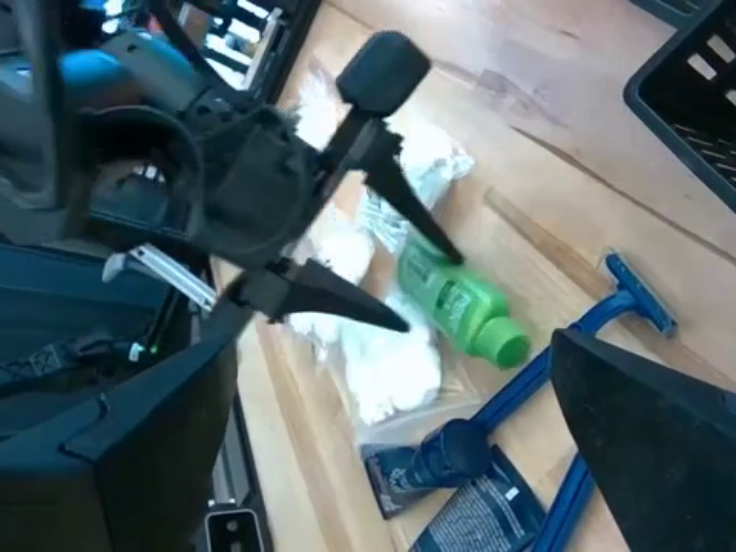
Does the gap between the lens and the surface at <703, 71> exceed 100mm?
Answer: yep
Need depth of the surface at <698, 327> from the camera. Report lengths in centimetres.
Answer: It's roughly 19.1cm from the lens.
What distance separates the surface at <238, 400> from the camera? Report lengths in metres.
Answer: About 0.529m.
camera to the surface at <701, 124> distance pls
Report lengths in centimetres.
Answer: The surface at <701, 124> sits about 17.7cm away.
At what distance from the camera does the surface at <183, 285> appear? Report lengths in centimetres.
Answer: Approximately 66.2cm.
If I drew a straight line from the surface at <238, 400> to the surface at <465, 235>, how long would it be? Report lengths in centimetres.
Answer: My estimate is 33.7cm.
